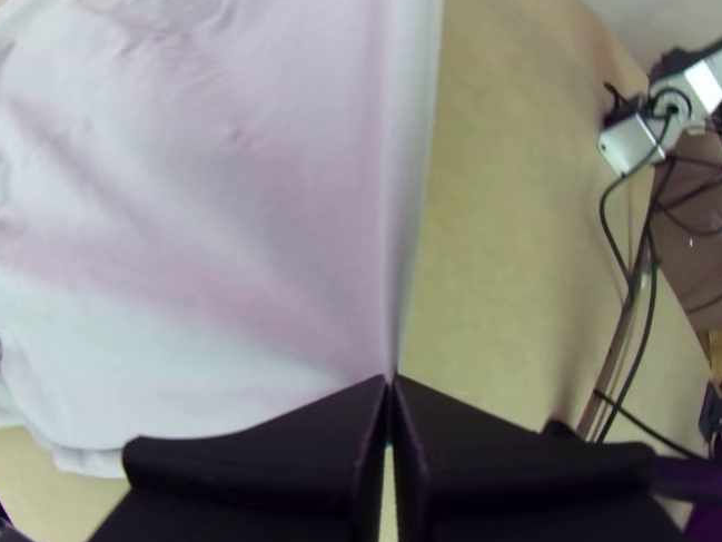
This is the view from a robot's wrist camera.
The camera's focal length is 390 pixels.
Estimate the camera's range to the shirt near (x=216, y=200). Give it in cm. 20.9
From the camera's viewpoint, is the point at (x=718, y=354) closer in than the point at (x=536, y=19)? No.
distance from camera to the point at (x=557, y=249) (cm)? 29.1
